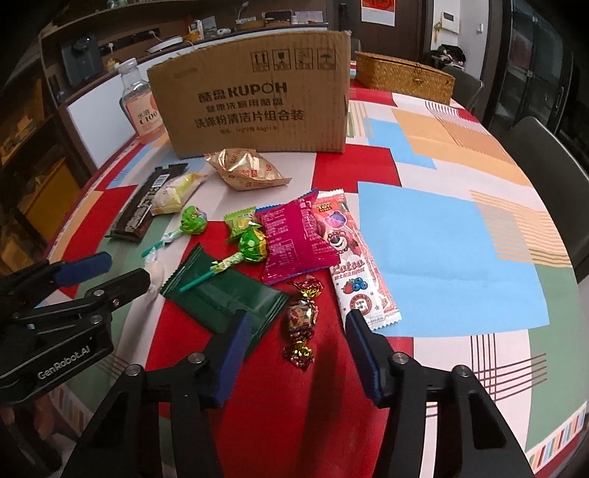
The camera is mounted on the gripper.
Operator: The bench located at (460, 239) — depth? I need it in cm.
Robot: 17.8cm
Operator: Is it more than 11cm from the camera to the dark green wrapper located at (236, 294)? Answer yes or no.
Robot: yes
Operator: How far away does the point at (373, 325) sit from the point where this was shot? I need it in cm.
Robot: 14.0cm
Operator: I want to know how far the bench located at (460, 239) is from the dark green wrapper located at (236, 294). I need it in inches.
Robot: 8.1in
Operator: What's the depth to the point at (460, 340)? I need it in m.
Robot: 0.128m
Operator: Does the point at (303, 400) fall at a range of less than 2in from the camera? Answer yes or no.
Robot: no
